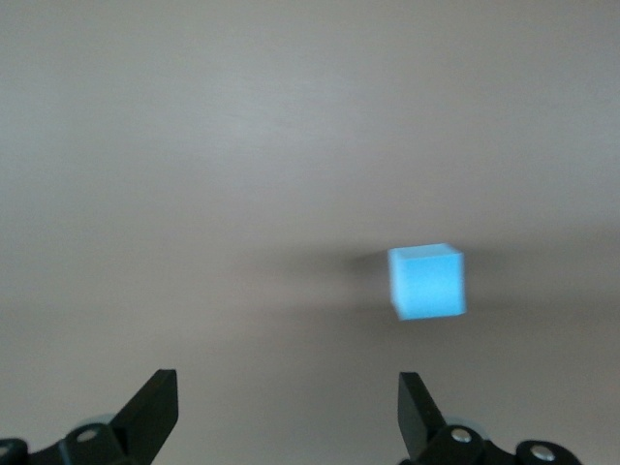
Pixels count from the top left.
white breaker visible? no
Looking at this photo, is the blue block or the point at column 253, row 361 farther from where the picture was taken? point at column 253, row 361
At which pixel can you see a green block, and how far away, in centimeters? not in this picture
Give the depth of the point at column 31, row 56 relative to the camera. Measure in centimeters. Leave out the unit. 39.6
